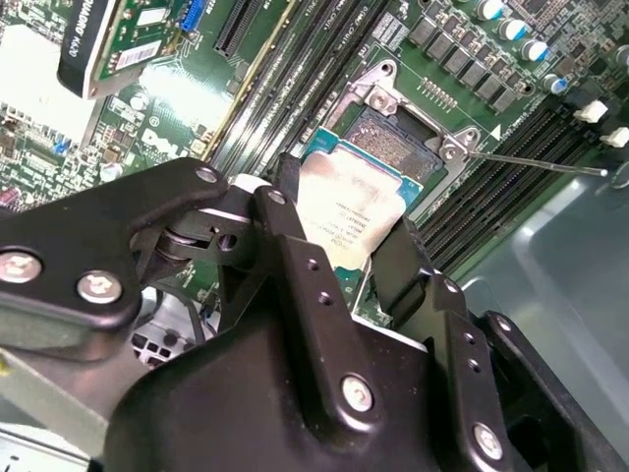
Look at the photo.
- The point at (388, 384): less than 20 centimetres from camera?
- Yes
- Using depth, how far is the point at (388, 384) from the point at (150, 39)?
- 14 centimetres
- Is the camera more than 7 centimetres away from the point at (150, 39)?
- Yes
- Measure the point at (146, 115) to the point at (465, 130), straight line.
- 16 centimetres
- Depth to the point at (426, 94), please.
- 19 centimetres
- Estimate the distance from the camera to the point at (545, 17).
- 17 centimetres
